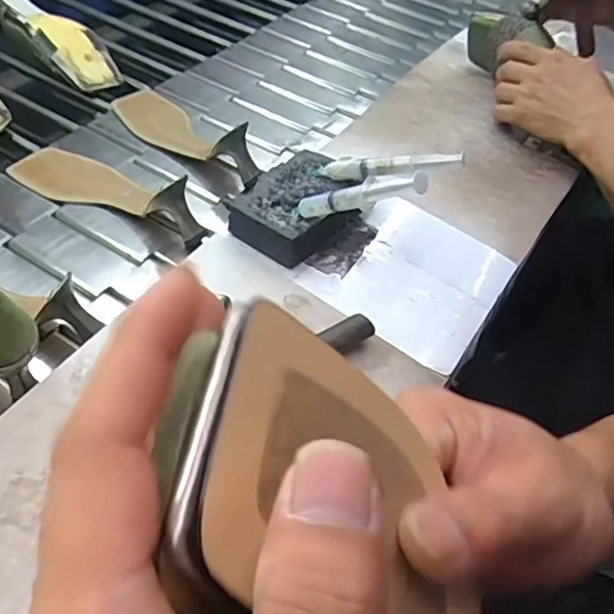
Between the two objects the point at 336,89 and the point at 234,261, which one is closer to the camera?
the point at 234,261

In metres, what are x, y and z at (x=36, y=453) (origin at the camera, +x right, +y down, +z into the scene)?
(-0.186, 0.102, 0.375)

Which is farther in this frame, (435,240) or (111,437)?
(435,240)

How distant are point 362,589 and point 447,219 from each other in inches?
21.70

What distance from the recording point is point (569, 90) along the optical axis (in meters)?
0.67

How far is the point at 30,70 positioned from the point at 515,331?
781 mm

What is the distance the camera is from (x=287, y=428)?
0.437 ft

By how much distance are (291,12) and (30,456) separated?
94.7 cm

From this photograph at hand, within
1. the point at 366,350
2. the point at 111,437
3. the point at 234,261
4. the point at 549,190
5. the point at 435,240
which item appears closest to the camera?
the point at 111,437

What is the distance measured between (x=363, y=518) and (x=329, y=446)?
15mm

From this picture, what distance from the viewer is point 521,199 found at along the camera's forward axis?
2.148 ft

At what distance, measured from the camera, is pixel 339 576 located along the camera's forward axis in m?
0.09

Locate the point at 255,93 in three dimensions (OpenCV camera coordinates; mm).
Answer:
(-76, -296, 864)

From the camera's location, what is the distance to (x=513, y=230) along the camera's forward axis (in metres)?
0.61

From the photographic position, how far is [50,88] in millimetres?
846

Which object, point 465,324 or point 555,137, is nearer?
point 465,324

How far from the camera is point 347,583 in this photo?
0.09 m

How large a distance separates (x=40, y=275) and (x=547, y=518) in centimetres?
52.5

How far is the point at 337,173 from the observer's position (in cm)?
57.2

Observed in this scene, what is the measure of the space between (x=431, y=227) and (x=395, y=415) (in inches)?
17.52

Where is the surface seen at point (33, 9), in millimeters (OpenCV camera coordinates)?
(-375, -396, 824)

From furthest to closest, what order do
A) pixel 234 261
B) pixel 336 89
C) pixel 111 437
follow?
pixel 336 89, pixel 234 261, pixel 111 437

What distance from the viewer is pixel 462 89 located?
800 millimetres
